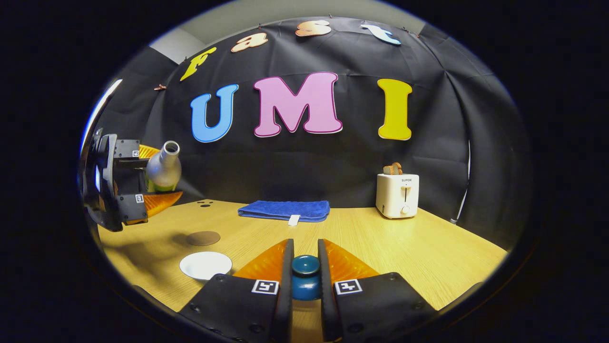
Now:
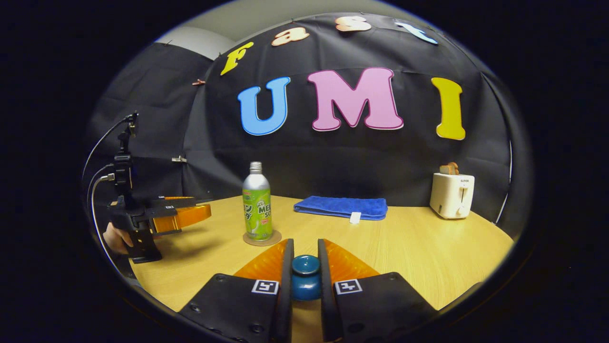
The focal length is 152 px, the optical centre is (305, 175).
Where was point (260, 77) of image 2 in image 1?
[212, 84]
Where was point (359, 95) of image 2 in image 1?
[300, 101]
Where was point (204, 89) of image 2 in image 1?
[164, 95]
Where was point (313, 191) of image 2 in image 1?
[257, 196]
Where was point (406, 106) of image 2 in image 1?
[347, 110]
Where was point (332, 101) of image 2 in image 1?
[274, 107]
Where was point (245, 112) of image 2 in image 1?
[195, 119]
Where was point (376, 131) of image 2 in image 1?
[315, 135]
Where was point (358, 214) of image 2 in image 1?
[296, 217]
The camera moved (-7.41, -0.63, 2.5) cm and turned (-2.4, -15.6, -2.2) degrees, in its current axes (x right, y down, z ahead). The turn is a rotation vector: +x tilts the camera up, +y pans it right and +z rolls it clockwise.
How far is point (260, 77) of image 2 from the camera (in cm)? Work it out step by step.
Match in image 1: (212, 84)
Lens distortion: too large to triangulate
Depth by eye ≈ 65.4 cm
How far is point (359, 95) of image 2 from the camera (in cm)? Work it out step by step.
Match in image 1: (300, 101)
Lens distortion: too large to triangulate
Depth by eye ≈ 51.6 cm
